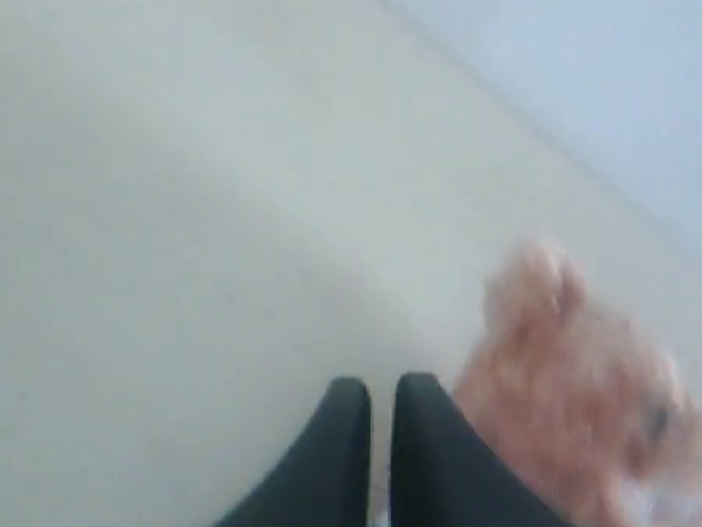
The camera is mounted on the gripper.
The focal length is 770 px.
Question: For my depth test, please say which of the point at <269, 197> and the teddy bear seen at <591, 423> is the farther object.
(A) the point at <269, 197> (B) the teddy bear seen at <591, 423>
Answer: A

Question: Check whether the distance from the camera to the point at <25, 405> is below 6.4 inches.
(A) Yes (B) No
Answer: B

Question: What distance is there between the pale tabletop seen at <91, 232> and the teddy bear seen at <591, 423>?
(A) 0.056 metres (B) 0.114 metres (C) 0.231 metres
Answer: C

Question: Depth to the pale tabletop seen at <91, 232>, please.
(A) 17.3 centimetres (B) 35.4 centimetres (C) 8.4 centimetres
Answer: B

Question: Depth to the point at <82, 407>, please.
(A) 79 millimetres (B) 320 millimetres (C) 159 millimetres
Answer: B

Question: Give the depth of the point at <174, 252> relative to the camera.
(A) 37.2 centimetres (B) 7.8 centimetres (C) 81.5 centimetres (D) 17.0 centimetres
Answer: A

